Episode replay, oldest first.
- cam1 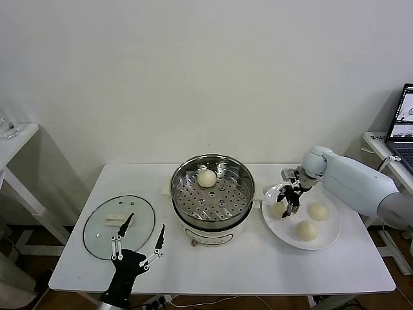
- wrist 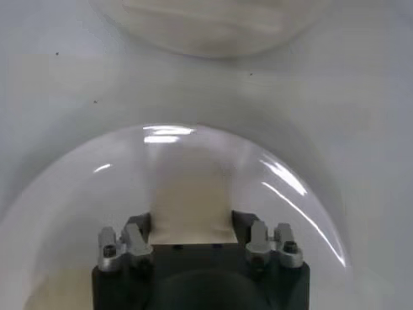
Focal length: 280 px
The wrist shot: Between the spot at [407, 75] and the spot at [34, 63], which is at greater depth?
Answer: It would be the spot at [407, 75].
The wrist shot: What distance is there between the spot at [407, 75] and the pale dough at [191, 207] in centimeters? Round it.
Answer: I'd say 26 centimeters.
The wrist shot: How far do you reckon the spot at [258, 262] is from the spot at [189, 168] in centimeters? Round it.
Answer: roughly 11 centimeters
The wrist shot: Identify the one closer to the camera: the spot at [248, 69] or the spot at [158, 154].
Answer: Pretty sure it's the spot at [158, 154].
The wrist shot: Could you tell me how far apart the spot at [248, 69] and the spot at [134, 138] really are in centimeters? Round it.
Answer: Best guess: 13 centimeters.
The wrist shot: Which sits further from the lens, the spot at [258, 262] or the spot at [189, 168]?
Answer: The spot at [189, 168] is further away.
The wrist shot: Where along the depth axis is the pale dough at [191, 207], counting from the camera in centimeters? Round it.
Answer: About 23 centimeters from the camera.
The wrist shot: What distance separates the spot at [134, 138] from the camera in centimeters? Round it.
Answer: The spot at [134, 138] sits about 23 centimeters away.
